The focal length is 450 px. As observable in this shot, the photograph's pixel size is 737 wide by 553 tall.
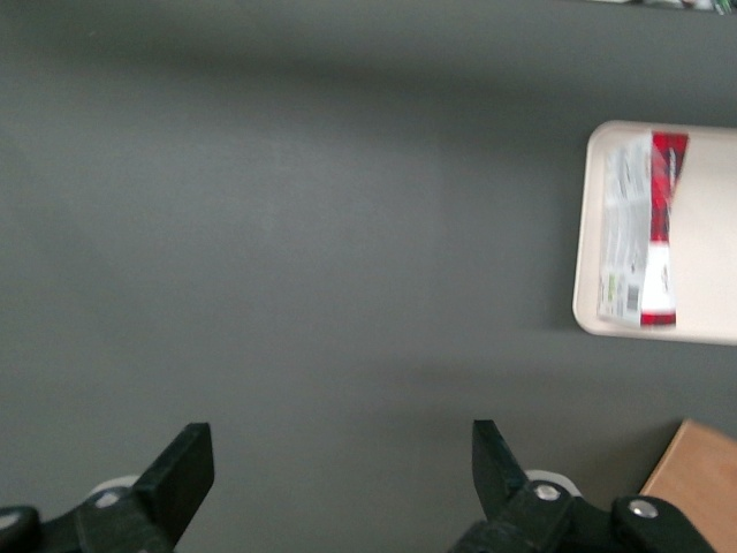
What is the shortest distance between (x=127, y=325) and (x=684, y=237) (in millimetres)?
729

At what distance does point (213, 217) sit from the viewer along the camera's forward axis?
569 mm

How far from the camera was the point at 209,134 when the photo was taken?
0.562 metres

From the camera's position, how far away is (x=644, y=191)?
1.580ft

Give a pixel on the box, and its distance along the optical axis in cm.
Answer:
[639, 230], 48.9 cm

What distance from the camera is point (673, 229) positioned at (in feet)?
1.869

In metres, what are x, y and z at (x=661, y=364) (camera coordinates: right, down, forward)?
(0.380, 0.108, 0.582)

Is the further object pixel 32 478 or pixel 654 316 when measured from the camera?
pixel 32 478

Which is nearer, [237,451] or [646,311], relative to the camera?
[646,311]

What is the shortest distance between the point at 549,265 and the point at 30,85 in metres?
0.694

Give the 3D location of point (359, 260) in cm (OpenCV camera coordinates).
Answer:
(-1.5, -2.8, 57.2)

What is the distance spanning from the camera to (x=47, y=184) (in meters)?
0.565

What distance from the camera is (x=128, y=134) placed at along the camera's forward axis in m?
0.561

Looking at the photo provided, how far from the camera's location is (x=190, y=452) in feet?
0.431

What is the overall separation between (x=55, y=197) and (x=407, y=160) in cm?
45.0

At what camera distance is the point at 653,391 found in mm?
584

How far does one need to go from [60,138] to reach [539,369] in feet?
2.233
